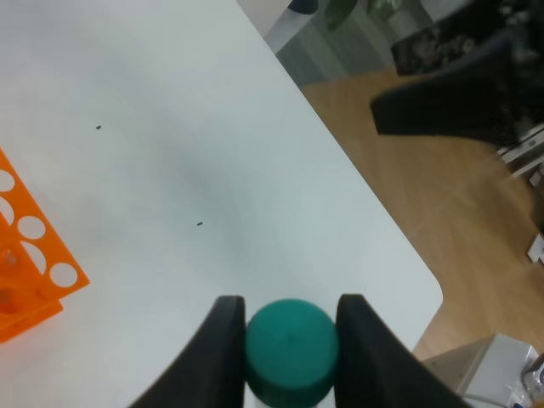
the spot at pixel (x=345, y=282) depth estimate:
0.568 m
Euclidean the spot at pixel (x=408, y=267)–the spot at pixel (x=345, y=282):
0.139 m
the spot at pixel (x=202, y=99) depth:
0.566 m
